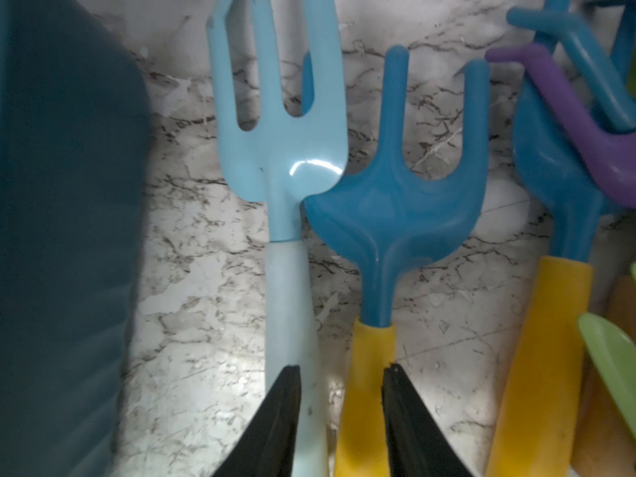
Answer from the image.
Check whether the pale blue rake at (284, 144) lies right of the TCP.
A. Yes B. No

B

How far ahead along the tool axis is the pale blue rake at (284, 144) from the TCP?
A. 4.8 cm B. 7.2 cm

A

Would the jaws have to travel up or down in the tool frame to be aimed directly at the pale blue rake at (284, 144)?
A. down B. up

B

